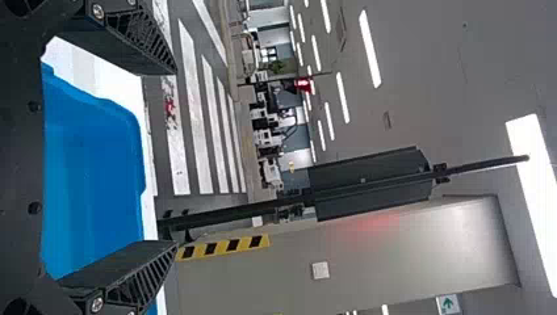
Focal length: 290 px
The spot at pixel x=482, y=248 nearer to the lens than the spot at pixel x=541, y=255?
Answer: No.
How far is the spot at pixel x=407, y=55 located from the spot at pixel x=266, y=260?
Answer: 2.96 meters.
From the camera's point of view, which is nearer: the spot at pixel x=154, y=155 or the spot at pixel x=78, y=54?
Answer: The spot at pixel x=78, y=54.
